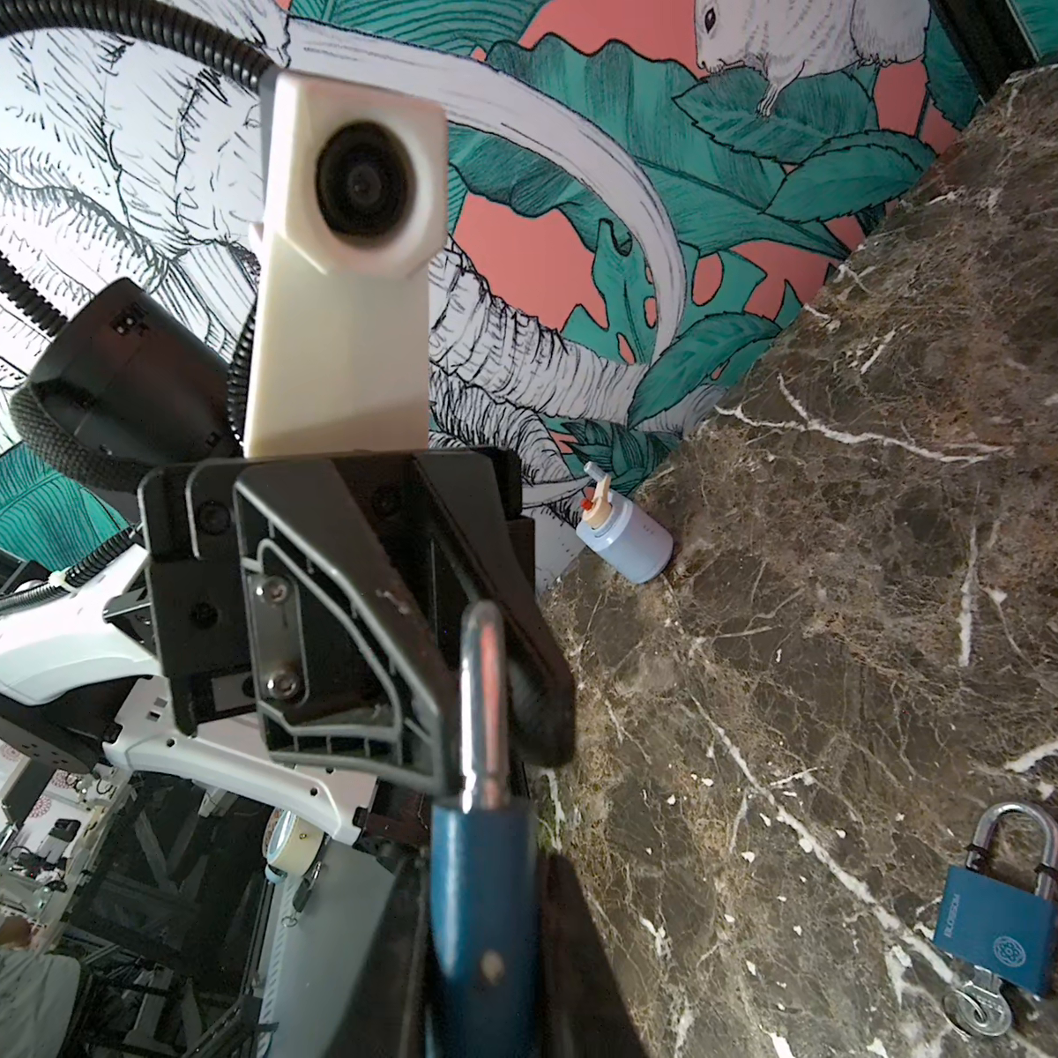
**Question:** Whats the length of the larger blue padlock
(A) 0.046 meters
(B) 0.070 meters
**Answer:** B

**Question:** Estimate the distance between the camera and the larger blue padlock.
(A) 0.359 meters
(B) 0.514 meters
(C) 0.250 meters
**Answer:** C

